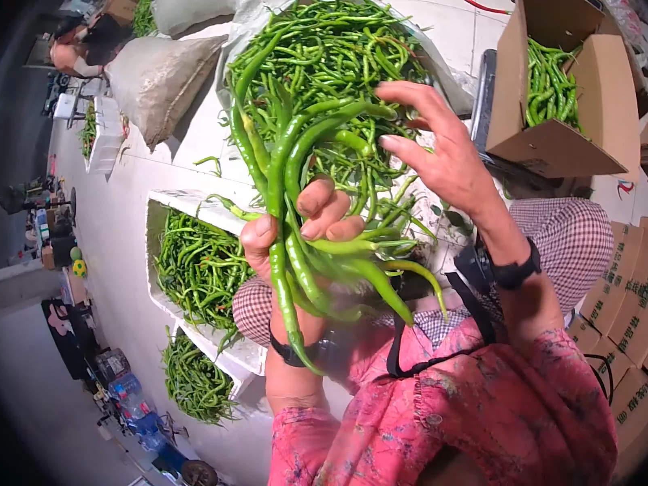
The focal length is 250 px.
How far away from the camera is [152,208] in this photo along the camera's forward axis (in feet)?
2.39

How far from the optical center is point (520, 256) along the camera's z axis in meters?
0.20

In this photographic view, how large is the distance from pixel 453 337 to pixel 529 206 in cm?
31.5

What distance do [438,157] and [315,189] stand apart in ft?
0.37

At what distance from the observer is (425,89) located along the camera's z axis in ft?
0.59

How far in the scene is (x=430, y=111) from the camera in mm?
176

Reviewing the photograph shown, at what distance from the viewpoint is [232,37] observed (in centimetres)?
57.0

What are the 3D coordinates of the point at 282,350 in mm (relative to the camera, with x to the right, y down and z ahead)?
(-52, 129, 276)

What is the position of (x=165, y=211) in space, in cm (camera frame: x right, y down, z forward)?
(-60.2, -10.9, 79.7)

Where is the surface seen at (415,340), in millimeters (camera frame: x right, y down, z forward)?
(142, 158, 357)

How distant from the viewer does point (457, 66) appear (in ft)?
1.71

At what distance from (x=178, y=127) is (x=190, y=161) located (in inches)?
9.13

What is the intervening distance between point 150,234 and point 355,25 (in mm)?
939

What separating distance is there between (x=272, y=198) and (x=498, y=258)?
0.757 feet

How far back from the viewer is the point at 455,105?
49.5 cm

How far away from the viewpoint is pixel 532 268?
7.73 inches

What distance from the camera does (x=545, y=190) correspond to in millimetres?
461
